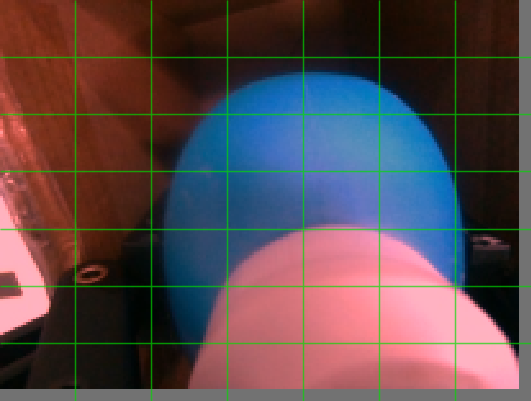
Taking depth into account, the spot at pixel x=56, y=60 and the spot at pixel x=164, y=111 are 0.06 meters apart.
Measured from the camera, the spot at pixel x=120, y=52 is 0.09 meters away.
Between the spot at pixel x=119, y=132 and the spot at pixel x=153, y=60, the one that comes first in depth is the spot at pixel x=119, y=132.
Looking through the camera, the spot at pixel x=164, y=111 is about 0.12 meters away.
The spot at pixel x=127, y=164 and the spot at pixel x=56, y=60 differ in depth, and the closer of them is the spot at pixel x=56, y=60.
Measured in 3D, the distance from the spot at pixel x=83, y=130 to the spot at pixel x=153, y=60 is 0.06 meters.
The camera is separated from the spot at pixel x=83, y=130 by 0.07 meters.
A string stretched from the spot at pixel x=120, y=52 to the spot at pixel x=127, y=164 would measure 0.03 meters.
